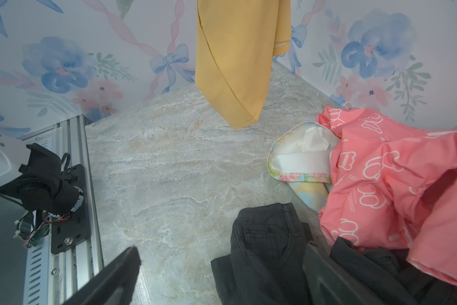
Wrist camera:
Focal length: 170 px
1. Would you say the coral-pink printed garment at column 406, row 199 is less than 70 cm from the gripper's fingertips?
Yep
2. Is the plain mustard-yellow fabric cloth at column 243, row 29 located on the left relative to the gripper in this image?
Nope
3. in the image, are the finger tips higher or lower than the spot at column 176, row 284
Higher
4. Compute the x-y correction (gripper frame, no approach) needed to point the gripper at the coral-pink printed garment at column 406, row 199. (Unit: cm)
25.6 cm right, then 7.0 cm down
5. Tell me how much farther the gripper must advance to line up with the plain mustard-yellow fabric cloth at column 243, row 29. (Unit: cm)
24.9 cm
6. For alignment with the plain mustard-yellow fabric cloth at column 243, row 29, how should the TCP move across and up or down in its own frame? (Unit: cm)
3.5 cm right, then 12.8 cm up
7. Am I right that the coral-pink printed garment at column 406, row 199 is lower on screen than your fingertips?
Nope
